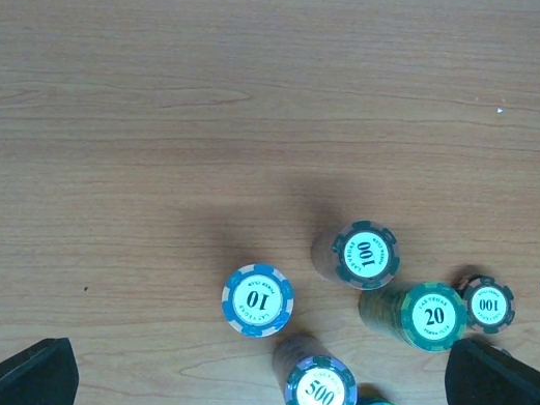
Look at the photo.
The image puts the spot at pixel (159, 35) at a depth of 0.313m.
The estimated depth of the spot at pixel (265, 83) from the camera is 0.315m.
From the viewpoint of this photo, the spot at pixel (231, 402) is 0.274m away.
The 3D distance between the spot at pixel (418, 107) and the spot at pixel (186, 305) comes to 0.232m.
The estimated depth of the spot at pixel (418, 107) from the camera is 0.323m.
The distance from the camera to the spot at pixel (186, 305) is 0.282m.
